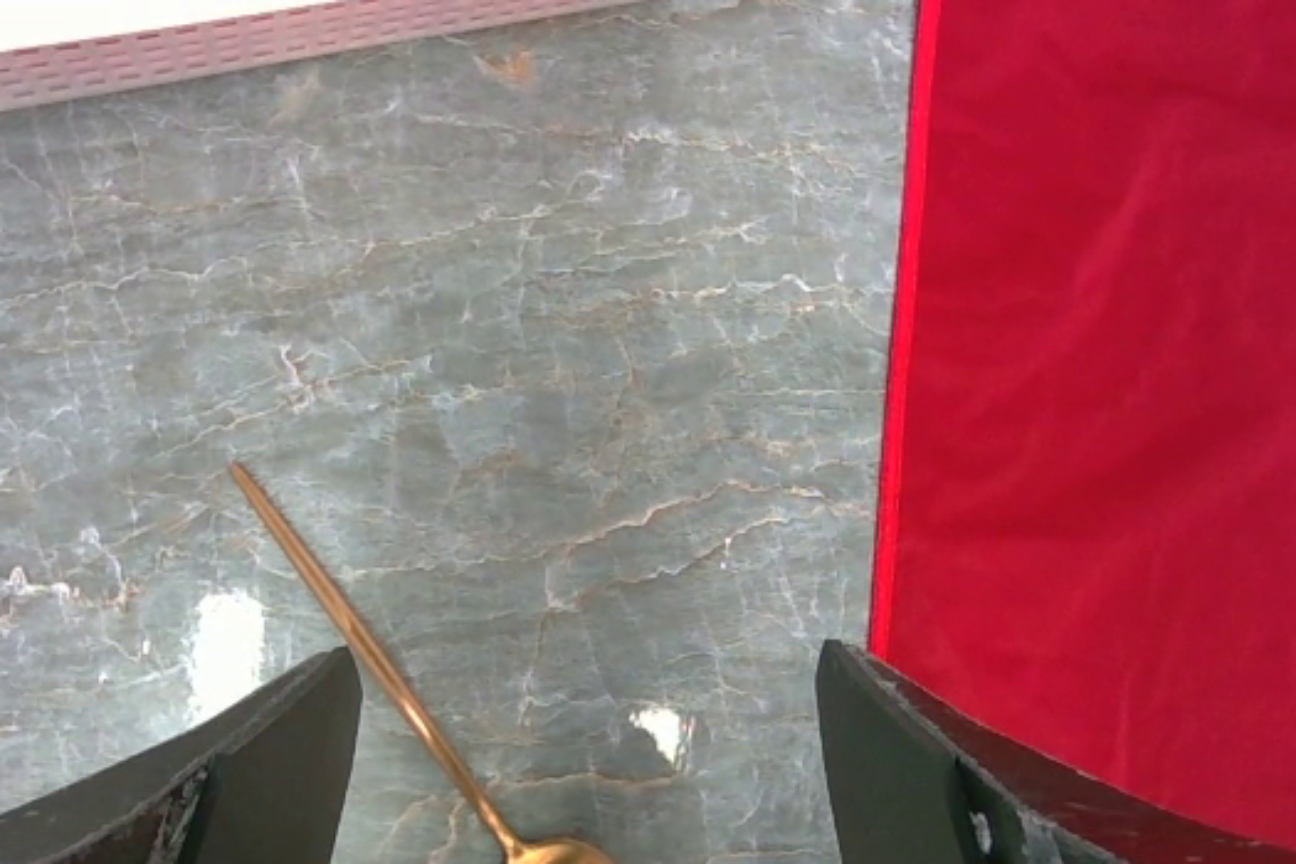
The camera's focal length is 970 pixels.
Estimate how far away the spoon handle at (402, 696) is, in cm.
33.0
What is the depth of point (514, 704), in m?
0.34
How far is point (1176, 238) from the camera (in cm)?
42.0
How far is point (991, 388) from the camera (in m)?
0.39
